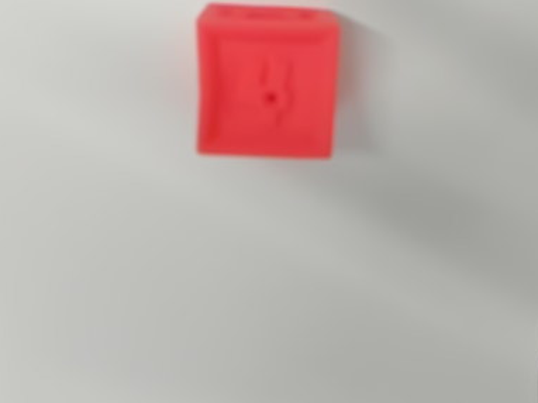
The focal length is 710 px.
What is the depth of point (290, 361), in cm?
36.3
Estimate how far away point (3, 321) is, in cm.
35.6
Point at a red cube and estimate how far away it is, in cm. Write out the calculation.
Location: (269, 58)
Endpoints: (263, 156), (269, 8)
Apparent span = √((269 - 263)² + (156 - 8)²) = 148 px
Real span ≈ 6.0 cm
Distance from the camera = focal length · real span / apparent span = 710 · 6.0 / 148 = 28.8 cm
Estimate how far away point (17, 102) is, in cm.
32.2
